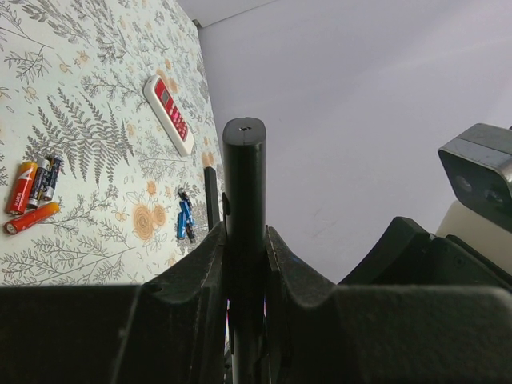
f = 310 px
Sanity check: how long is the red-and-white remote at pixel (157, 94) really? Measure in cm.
approx. 13.3 cm
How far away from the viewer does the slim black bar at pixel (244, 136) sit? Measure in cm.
approx. 9.1 cm
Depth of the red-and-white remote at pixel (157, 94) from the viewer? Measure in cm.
approx. 46.0 cm
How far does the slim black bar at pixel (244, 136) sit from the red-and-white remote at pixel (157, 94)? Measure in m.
approx. 0.414 m
